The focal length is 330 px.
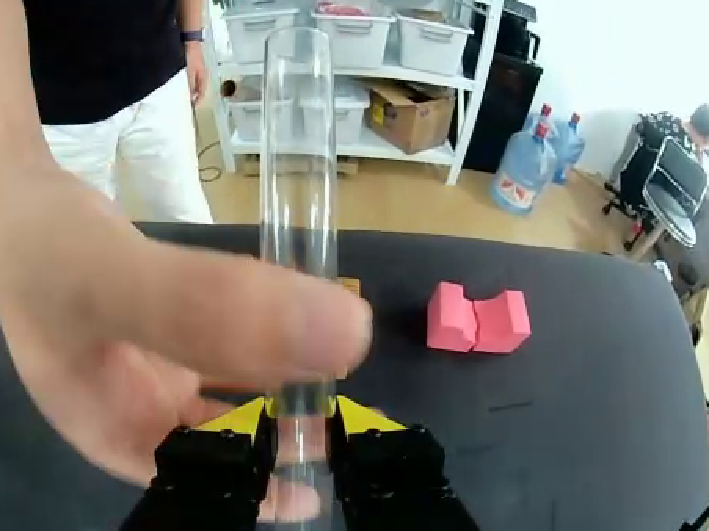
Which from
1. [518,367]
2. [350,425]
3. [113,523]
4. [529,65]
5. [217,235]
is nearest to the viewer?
[350,425]

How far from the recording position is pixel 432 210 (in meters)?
1.525

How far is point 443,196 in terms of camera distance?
5.239 ft

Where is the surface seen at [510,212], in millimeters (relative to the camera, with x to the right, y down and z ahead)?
(816, -279, 1576)

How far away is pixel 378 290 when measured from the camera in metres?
0.299

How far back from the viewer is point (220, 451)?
0.065m

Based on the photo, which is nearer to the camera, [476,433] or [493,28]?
[476,433]

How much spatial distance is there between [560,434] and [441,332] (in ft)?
0.510

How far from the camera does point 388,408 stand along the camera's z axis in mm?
234

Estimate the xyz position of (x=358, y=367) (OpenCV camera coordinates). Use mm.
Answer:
(4, 80, 252)

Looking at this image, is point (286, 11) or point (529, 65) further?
point (529, 65)

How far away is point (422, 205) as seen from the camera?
1536mm

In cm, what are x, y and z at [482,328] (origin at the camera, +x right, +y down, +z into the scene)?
(11.0, 5.2, 26.4)

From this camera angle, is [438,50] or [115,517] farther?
[438,50]

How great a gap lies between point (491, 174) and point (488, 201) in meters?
0.267

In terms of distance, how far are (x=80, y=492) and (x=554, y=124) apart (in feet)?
7.321

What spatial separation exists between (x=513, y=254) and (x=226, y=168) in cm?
156.3

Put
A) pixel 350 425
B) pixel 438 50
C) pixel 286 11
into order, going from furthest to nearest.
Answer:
1. pixel 438 50
2. pixel 286 11
3. pixel 350 425

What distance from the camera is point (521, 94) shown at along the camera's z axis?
1.362 m

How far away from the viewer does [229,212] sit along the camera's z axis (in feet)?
4.716

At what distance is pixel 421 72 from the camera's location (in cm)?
117.3

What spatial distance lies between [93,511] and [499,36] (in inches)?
77.59

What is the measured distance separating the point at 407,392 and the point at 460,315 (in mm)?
73
